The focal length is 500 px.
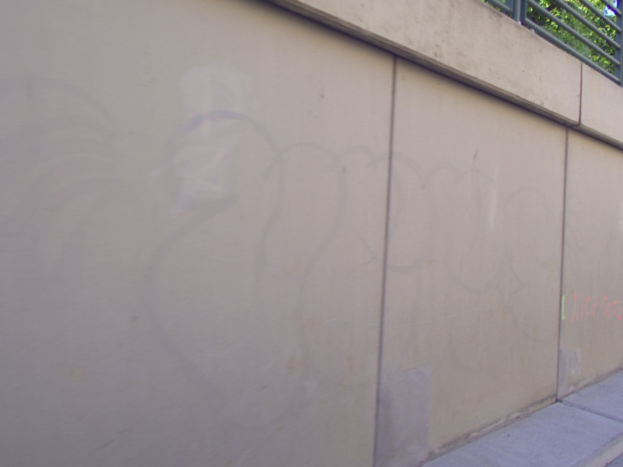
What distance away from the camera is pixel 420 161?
2.86m

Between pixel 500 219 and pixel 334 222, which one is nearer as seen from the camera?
pixel 334 222

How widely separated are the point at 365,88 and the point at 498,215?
138cm

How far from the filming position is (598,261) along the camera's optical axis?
426 cm

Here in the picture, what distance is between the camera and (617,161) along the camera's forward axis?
450 cm

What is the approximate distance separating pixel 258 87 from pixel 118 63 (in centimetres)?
58

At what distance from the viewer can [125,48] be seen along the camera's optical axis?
1875mm

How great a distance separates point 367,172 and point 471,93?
104 cm

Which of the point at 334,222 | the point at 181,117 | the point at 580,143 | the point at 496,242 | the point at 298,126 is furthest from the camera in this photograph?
the point at 580,143

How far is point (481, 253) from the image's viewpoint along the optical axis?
3223mm

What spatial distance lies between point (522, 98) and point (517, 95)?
0.34ft

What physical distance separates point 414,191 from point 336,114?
0.67 m

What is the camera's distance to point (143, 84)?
1921mm

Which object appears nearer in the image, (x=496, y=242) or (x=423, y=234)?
(x=423, y=234)

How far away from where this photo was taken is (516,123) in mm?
3423

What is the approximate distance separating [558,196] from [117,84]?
3286 millimetres

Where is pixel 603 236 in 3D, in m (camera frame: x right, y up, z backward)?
(2.61, -0.02, -4.33)

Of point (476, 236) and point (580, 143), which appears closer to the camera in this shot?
point (476, 236)

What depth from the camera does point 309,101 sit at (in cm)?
237

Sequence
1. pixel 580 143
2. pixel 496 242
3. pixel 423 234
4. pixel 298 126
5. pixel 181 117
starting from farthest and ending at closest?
pixel 580 143 → pixel 496 242 → pixel 423 234 → pixel 298 126 → pixel 181 117

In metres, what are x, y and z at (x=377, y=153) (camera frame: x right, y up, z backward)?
(0.35, 0.41, -2.66)

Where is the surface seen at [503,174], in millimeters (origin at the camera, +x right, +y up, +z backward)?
(1304, 386, -3336)

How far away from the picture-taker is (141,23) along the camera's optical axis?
74.8 inches
